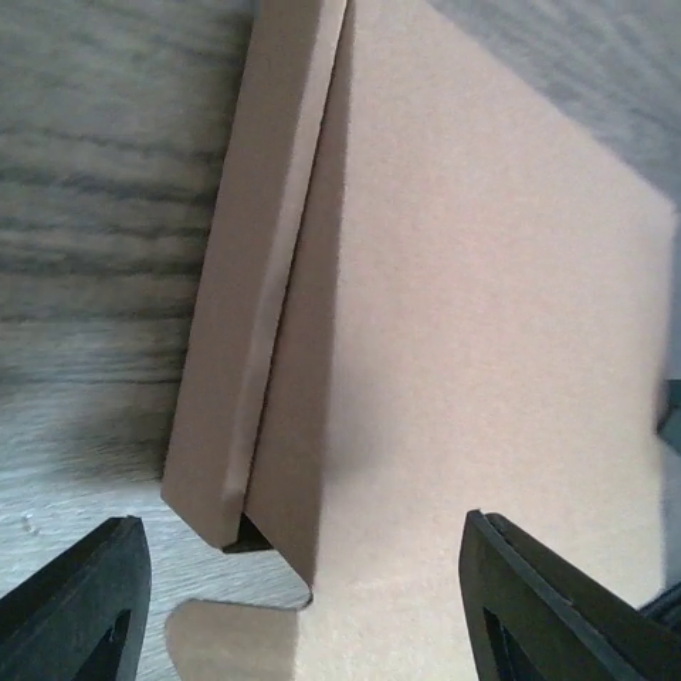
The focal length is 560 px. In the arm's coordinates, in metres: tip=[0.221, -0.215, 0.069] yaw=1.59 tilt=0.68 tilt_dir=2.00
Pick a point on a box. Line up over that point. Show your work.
Box: at (467, 356)
Spot straight below the gripper: (219, 487)
Error right in the image ≈ 0.061 m
Error up in the image ≈ 0.023 m
Image right, in the arm's axes = (cos(yaw), sin(yaw)) = (cos(1.59), sin(1.59)) = (-0.019, 1.000)
Image up, in the arm's axes = (-sin(yaw), cos(yaw)) = (-1.000, -0.019)
Move = error right * image right + error up * image up = 0.061 * (-0.019, 1.000) + 0.023 * (-1.000, -0.019) = (-0.024, 0.061) m
Goal = tip + move = (0.221, -0.215) + (-0.024, 0.061) = (0.197, -0.154) m
Distance to move = sqrt((-0.024)^2 + 0.061^2) = 0.066 m
Lined up before the move (within 0.02 m)? 0.066 >= 0.02, so no
